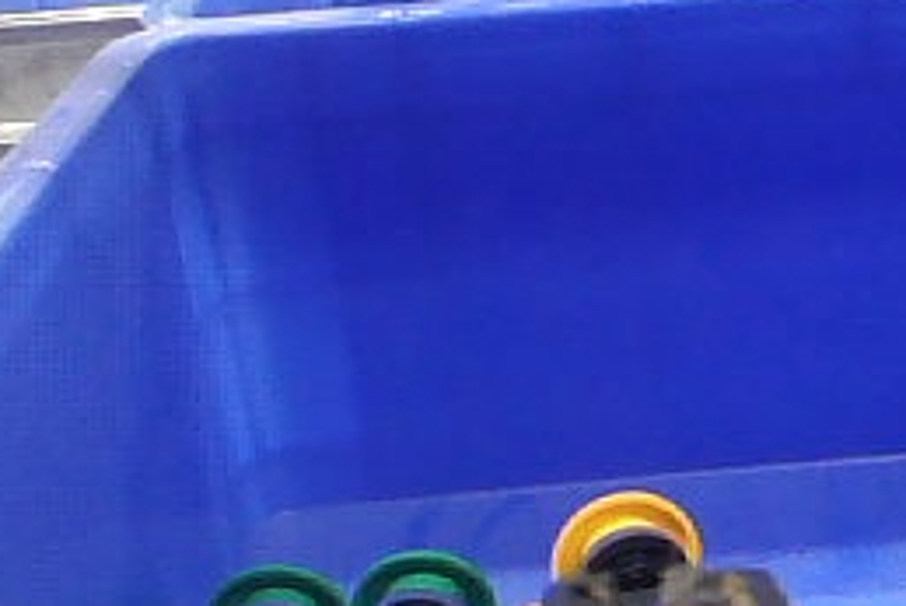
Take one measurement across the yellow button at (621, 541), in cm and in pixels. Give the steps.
Physical size: about 3.6 cm
Edge pixels: (557, 541), (701, 541)
Size in pixels = 701 - 557 = 144 px
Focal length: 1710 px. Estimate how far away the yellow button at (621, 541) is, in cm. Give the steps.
Distance = focal length * physical size / size in pixels = 1710 * 3.6 / 144 = 42.8 cm
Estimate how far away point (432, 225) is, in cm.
50.8
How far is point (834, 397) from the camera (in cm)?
54.1
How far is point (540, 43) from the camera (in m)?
0.49
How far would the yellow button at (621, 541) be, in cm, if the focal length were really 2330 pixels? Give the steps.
Distance = focal length * physical size / size in pixels = 2330 * 3.6 / 144 = 58.2 cm
